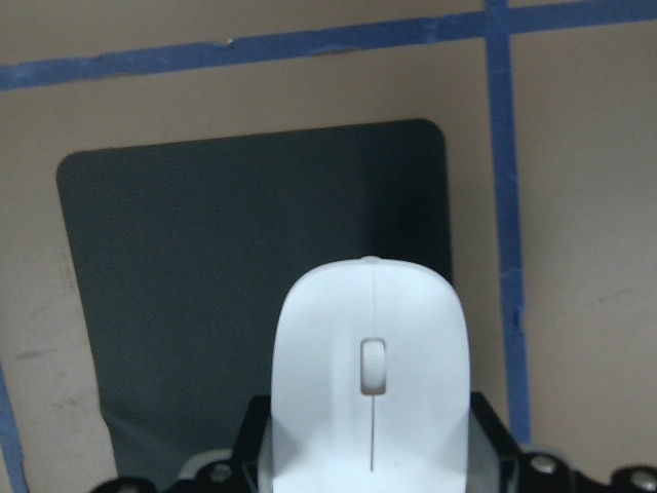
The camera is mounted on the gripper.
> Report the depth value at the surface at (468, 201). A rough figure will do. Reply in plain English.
It's roughly 20cm from the lens.
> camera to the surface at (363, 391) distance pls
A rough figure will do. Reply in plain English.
14cm or so.
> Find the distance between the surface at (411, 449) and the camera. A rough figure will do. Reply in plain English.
About 14cm.
